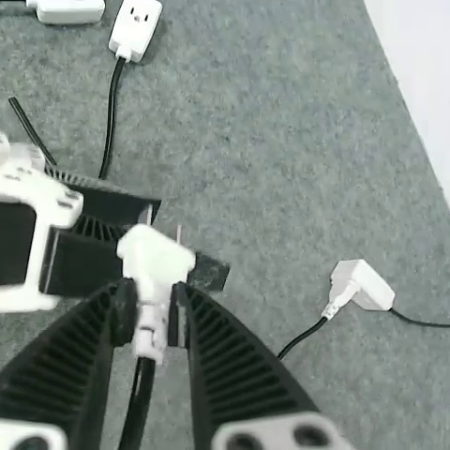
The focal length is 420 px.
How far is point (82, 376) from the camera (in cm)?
9.1
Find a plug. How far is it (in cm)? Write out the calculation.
Location: (139, 16)
Opposite edges: (115, 20), (152, 34)
Size in the image = sqrt((152 - 115)^2 + (34 - 20)^2) = 40 px
Actual size ≈ 2.9 cm
Depth = focal length * actual size / size in the image = 420 * 2.9 / 40 = 30.4 cm
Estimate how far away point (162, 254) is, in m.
0.146
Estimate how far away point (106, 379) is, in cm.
10.5
